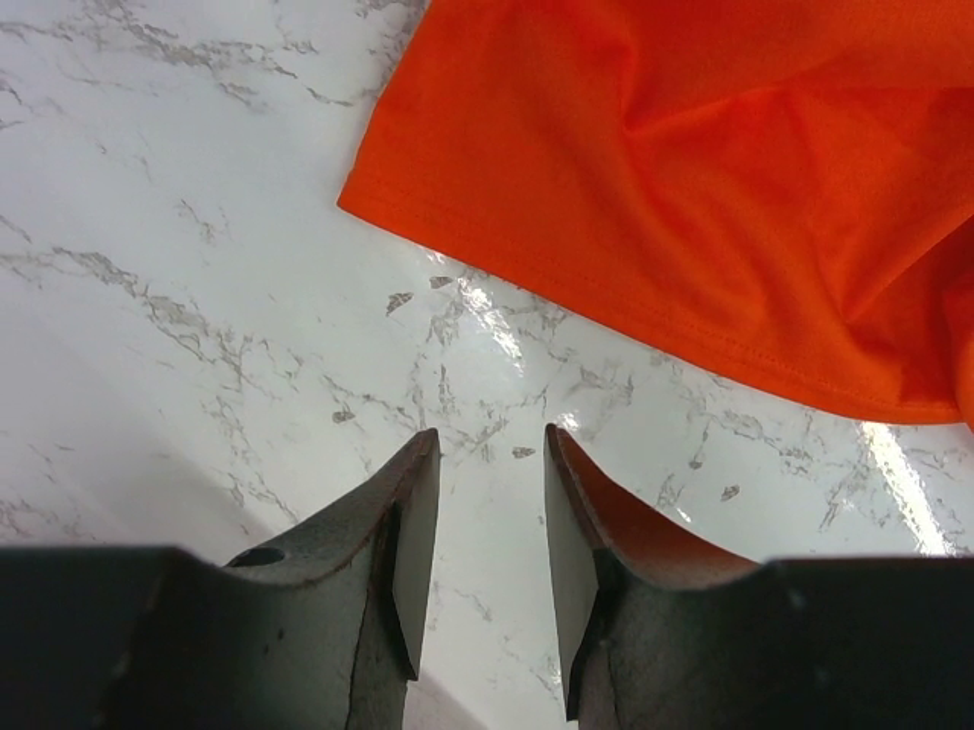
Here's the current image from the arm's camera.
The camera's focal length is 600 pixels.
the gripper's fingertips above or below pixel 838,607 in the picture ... Above.
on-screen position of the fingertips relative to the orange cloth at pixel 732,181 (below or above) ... Below.
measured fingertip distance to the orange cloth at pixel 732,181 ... 14.6 cm.
